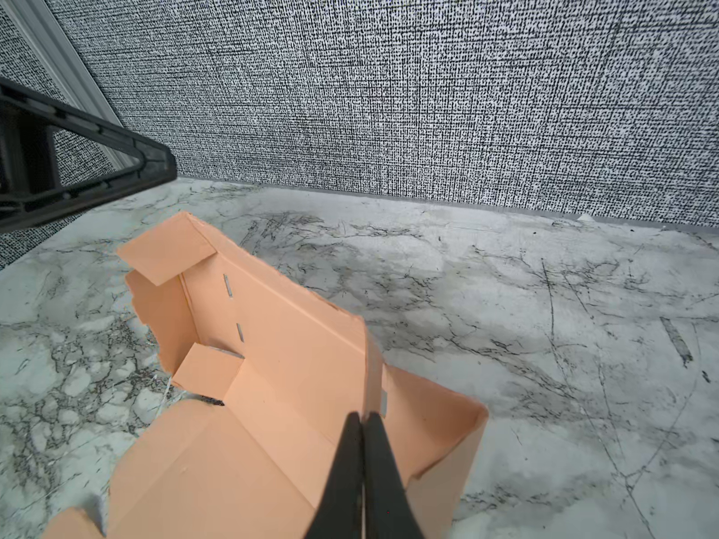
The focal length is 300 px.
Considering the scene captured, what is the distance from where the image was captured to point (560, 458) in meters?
0.215

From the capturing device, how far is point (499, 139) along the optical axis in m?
0.366

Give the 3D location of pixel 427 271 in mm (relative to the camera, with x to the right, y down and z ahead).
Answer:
(80, 1, 353)

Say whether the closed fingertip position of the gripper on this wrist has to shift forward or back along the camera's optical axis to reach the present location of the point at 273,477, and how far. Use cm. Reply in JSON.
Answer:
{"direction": "forward", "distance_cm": 11.9}

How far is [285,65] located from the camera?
41.4 centimetres

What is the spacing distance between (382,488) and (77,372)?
401 mm

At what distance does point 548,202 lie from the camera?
1.268ft

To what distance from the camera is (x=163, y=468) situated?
23.3 cm

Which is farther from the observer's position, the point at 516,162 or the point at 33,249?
the point at 33,249

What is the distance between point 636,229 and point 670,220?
0.044 meters

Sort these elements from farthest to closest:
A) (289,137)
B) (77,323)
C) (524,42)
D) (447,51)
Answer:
(289,137)
(77,323)
(447,51)
(524,42)

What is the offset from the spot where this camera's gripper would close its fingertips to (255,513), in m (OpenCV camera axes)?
(-0.072, 0.102, 0.109)

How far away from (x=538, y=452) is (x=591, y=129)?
314 mm

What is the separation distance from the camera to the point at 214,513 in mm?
211

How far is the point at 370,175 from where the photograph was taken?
47.2 centimetres

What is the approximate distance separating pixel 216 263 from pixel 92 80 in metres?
0.607

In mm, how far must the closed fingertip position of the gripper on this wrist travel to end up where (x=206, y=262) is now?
158

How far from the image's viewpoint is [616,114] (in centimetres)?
30.5

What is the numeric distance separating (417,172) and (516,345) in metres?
0.263

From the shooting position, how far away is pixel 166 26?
17.24 inches

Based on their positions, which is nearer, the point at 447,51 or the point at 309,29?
the point at 447,51

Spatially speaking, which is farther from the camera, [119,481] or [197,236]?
[119,481]

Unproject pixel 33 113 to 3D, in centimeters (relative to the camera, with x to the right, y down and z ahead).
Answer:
(-14.9, -6.7, 14.0)

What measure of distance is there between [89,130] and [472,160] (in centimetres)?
38.1

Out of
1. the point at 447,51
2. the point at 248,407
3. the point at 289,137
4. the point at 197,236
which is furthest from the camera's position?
the point at 289,137

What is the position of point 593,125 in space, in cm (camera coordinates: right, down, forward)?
(25.6, -14.8, 31.8)

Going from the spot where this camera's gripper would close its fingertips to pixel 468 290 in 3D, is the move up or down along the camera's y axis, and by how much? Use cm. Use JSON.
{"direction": "up", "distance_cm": 2.8}
